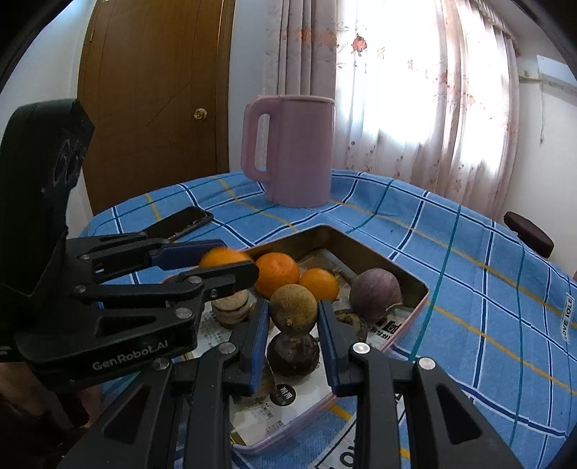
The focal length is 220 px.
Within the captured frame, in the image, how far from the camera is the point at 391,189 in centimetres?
40.0

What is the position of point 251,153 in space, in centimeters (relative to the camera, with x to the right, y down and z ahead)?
(-6.9, -16.5, 35.7)

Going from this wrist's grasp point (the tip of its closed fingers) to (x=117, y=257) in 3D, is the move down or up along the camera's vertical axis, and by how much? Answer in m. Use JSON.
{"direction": "up", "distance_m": 0.031}

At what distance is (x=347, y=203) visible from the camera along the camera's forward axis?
43.5cm

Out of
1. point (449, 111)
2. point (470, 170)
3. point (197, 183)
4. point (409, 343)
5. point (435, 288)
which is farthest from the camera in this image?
point (470, 170)

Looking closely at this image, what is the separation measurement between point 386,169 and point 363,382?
4.132 ft

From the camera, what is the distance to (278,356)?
14.1 centimetres

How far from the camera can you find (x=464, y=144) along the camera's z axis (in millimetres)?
1070

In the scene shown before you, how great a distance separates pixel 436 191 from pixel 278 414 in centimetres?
151.5

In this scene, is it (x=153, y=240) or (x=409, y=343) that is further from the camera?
(x=409, y=343)

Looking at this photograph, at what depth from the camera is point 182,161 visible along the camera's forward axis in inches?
35.33

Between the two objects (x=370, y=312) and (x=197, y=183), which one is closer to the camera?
(x=370, y=312)

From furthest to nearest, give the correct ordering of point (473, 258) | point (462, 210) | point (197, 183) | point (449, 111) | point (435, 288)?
point (449, 111), point (197, 183), point (462, 210), point (473, 258), point (435, 288)

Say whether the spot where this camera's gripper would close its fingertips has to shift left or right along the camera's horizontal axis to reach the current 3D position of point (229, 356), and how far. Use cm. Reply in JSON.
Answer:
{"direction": "left", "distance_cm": 2.4}

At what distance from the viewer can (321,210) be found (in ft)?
1.338

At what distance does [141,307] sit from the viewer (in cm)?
7.9

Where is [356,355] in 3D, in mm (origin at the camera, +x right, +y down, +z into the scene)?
(24, 40, 73)

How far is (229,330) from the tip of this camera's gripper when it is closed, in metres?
0.085

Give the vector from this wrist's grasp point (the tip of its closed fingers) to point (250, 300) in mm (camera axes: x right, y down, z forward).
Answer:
(-40, 14, 80)

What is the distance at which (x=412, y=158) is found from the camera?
1.092m

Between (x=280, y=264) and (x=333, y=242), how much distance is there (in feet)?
0.277

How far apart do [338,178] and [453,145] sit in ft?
4.033

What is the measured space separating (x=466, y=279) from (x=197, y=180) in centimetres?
53.0

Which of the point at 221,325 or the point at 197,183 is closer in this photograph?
the point at 221,325

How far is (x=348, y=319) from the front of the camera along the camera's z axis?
169 millimetres

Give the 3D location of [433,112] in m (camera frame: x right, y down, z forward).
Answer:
(0.846, -0.809, 0.926)

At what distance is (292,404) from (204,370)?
9.8 cm
